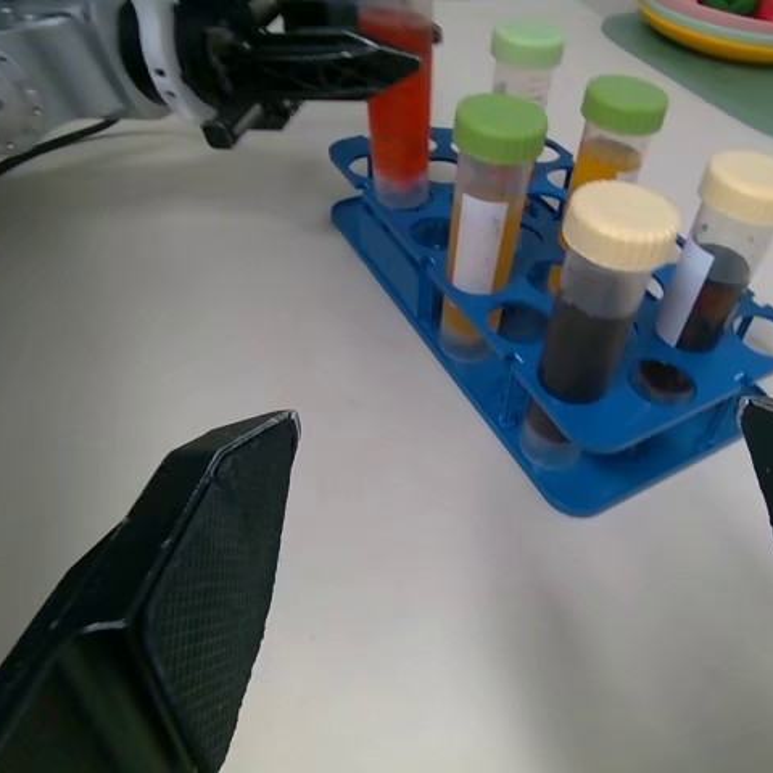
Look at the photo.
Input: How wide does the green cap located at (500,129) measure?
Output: The width of the green cap located at (500,129) is 0.03 m.
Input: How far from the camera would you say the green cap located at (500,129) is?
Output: From where the picture was taken, the green cap located at (500,129) is about 0.22 m away.
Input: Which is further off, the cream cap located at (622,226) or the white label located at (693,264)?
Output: Of the cream cap located at (622,226) and the white label located at (693,264), the more distant from the viewpoint is the white label.
